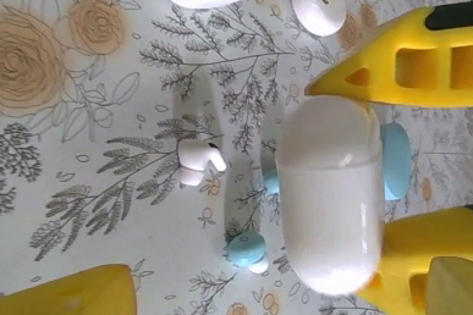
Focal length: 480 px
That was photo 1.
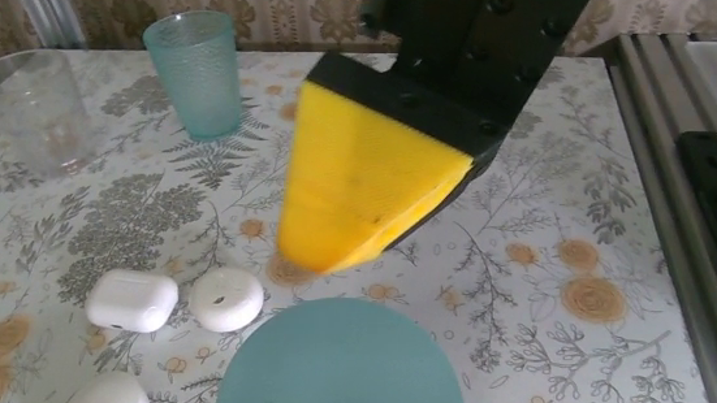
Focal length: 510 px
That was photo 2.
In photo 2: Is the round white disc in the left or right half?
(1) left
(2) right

1

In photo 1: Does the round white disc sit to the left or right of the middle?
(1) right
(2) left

1

